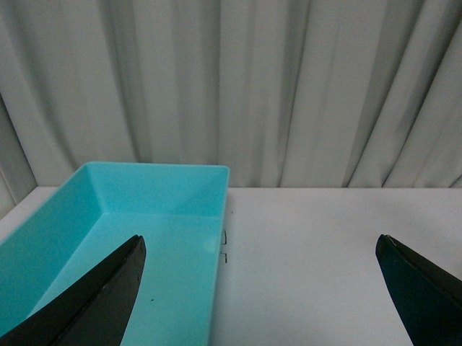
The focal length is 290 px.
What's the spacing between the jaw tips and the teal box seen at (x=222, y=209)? 29.0 cm
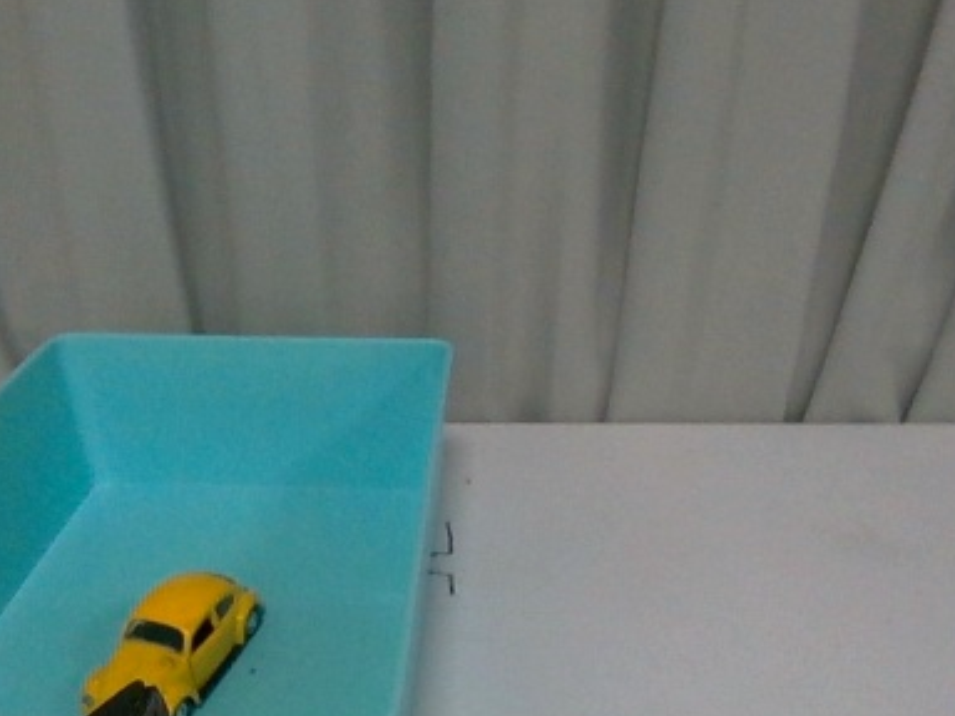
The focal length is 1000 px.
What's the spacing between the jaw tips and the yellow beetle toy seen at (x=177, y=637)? 34.9 cm
